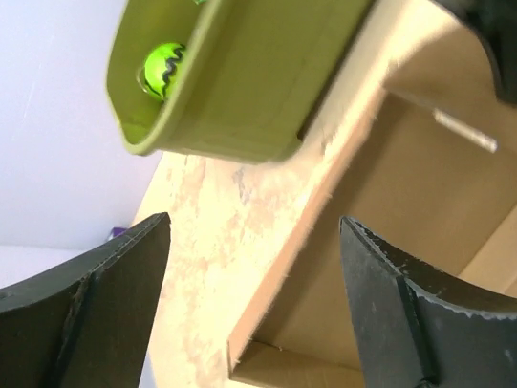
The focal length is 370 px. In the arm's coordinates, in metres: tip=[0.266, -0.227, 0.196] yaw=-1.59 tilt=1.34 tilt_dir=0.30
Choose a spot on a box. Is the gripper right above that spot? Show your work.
Box: at (460, 175)
Where the gripper would land: (462, 251)
Error right in the image: about 0.023 m
Error up in the image: about 0.040 m
Image right, in the arm's axes = (cos(yaw), sin(yaw)) = (cos(-1.59), sin(-1.59)) = (-0.019, -1.000)
Image up, in the arm's axes = (-sin(yaw), cos(yaw)) = (1.000, -0.019)
Move = error right * image right + error up * image up = 0.023 * (-0.019, -1.000) + 0.040 * (1.000, -0.019) = (0.040, -0.024) m
Target = tip + move = (0.266, -0.227) + (0.040, -0.024) = (0.306, -0.251) m
Distance to move = sqrt(0.040^2 + (-0.024)^2) = 0.047 m
Lined up (within 0.02 m)? 0.047 >= 0.02, so no
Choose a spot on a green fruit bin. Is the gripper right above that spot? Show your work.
Green fruit bin: at (266, 43)
Where the gripper would land: (462, 251)
Error right in the image: about -0.090 m
Error up in the image: about 0.173 m
Image right, in the arm's axes = (cos(yaw), sin(yaw)) = (cos(-1.59), sin(-1.59)) = (-0.019, -1.000)
Image up, in the arm's axes = (-sin(yaw), cos(yaw)) = (1.000, -0.019)
Move = error right * image right + error up * image up = -0.090 * (-0.019, -1.000) + 0.173 * (1.000, -0.019) = (0.175, 0.087) m
Target = tip + move = (0.266, -0.227) + (0.175, 0.087) = (0.441, -0.140) m
Distance to move = sqrt(0.175^2 + 0.087^2) = 0.195 m
Lined up (within 0.02 m)? 0.195 >= 0.02, so no
